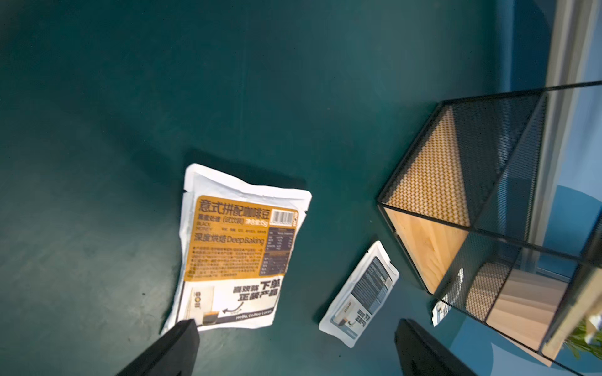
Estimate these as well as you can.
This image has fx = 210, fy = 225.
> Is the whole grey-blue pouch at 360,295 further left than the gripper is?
No.
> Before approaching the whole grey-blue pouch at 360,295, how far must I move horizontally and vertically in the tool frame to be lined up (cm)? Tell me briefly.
The gripper should go 7.9 cm right and 13.2 cm down.
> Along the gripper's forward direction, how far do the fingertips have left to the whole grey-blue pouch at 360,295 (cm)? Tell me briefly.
Roughly 12.5 cm.
